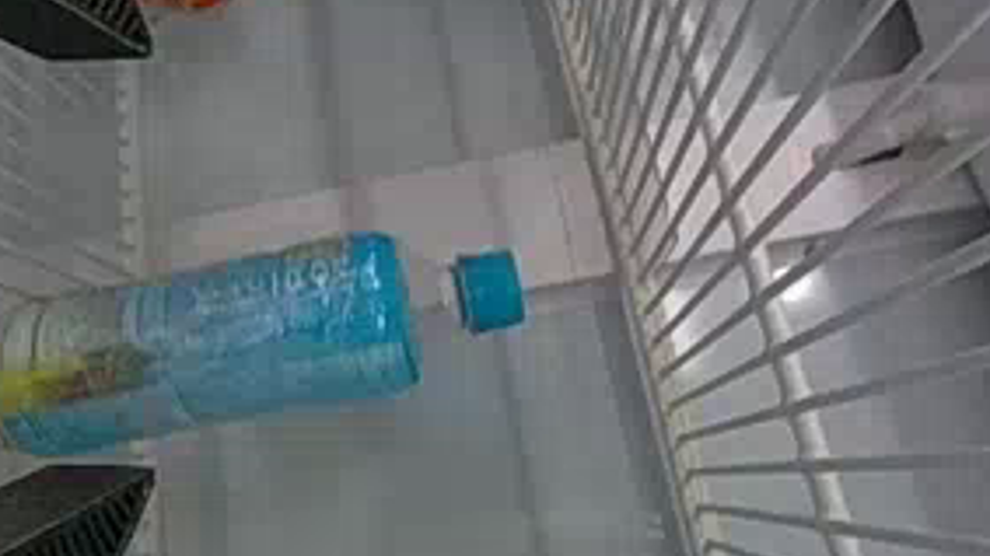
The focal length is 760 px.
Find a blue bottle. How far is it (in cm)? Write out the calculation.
Pixel: (264, 337)
Opposite edges: (236, 259), (265, 413)
Apparent span = sqrt((265 - 236)^2 + (413 - 259)^2) = 157 px
True span ≈ 6.0 cm
Distance = focal length * true span / apparent span = 760 * 6.0 / 157 = 29.0 cm
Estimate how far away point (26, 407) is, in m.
0.28
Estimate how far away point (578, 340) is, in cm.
43.0
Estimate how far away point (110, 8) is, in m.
0.15
